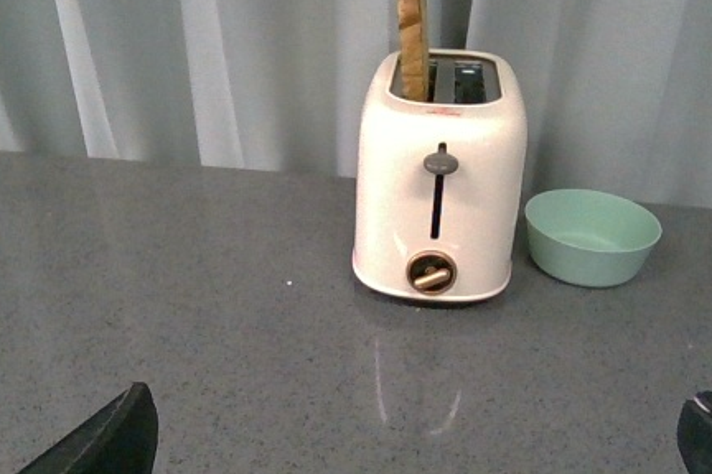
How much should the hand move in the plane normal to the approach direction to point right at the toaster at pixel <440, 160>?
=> Move the gripper 5.2cm right and 9.1cm down.
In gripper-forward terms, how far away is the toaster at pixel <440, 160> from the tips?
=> Approx. 35.4cm.
